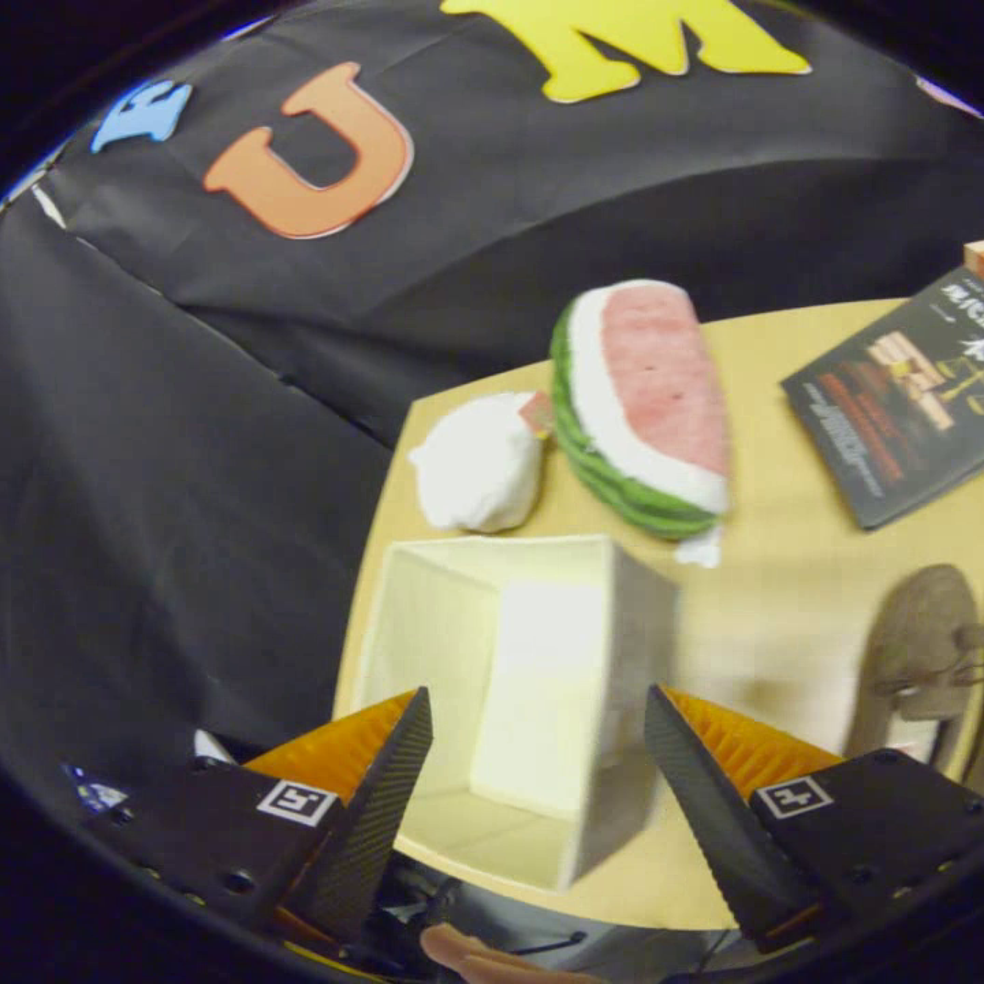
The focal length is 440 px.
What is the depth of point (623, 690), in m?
0.22
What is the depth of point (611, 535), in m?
0.43
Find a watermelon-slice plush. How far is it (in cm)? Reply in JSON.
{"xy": [641, 425], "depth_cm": 31.8}
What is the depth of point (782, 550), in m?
0.33
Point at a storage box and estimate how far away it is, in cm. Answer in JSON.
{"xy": [526, 623], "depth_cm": 41.5}
